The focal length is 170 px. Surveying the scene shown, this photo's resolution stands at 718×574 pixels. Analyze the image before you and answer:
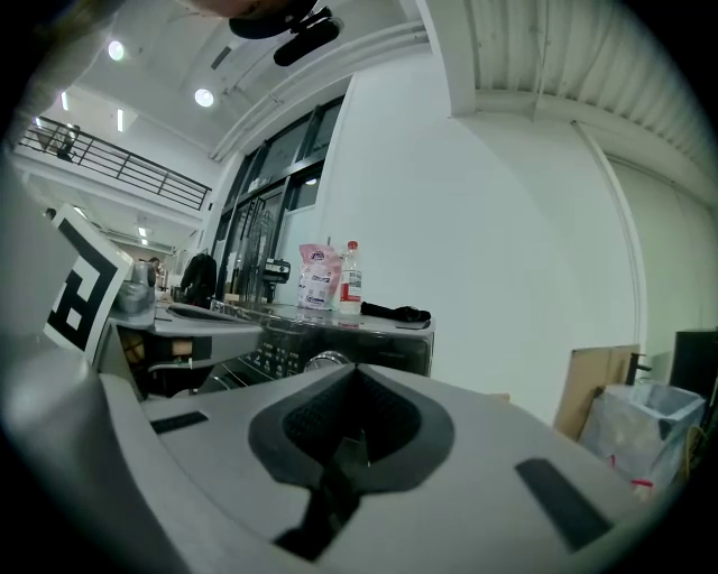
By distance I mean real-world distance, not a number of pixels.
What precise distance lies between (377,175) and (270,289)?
1.094m

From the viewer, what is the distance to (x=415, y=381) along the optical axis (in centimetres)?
8.4

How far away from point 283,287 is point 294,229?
2.314 ft

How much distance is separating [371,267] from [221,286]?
9.708ft

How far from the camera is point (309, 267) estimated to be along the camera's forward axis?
0.624m

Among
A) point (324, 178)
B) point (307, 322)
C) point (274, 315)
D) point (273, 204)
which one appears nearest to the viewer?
point (307, 322)

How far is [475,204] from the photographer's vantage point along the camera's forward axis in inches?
29.92

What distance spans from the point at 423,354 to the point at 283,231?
2220mm

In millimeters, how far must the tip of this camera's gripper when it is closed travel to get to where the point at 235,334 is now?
94

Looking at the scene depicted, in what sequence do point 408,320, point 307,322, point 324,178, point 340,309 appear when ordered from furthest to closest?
point 324,178 > point 340,309 > point 408,320 > point 307,322

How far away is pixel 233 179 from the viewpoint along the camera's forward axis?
318.2 cm

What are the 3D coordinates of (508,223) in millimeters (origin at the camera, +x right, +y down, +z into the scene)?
(777, -328, 672)

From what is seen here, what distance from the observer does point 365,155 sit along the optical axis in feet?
3.739

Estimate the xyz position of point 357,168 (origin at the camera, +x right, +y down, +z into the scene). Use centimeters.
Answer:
(-1.1, -92.1, 115.5)

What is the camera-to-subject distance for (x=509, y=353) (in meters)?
0.615

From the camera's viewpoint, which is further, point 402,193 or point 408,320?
point 402,193

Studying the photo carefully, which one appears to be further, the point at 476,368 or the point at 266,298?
the point at 266,298

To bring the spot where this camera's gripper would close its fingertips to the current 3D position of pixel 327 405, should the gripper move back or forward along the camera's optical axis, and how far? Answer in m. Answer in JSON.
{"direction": "back", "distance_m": 0.030}

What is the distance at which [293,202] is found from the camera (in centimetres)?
204.7

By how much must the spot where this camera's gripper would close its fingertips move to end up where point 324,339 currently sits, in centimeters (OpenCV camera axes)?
(-3.4, 1.0, 8.8)

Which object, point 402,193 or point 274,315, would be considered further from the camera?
point 402,193

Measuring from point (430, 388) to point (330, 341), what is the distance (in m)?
0.136

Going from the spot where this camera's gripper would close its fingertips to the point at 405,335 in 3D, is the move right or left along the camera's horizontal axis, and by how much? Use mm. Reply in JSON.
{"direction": "right", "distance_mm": 56}

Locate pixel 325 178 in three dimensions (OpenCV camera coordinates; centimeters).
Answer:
(-28.2, -93.1, 129.2)

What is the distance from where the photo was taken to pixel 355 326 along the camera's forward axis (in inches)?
7.94

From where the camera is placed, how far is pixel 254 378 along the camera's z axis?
0.233 meters

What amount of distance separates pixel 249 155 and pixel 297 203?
11.125ft
